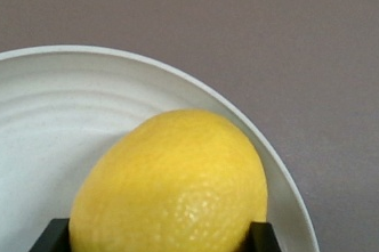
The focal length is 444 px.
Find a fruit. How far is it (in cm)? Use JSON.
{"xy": [168, 216], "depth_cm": 13.1}
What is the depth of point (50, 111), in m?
0.181
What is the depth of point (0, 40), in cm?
19.5
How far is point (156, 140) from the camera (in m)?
0.148
